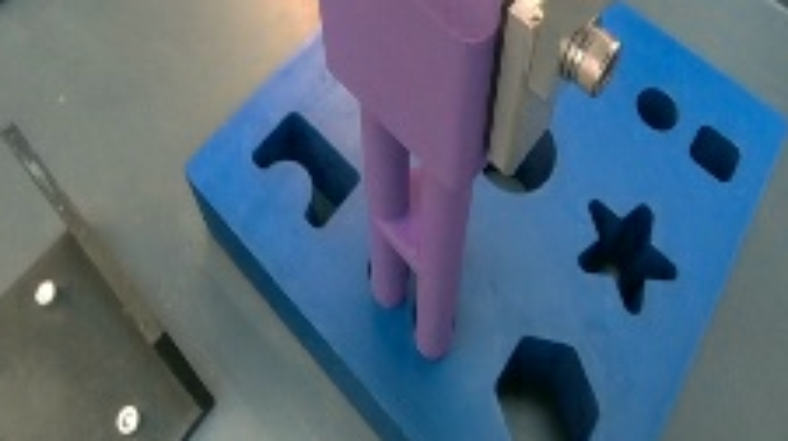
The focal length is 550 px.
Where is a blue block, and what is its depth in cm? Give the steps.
Location: (663, 176)
Edge pixels: (357, 403), (734, 84)
Apparent size = √((734 − 357)² + (403 − 84)²) = 494 px
Actual size ≈ 24.0 cm
Depth = focal length × actual size ÷ apparent size = 550 × 24.0 ÷ 494 = 26.7 cm
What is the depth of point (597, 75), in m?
0.107
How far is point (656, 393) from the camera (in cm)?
22.8
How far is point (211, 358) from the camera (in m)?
0.282
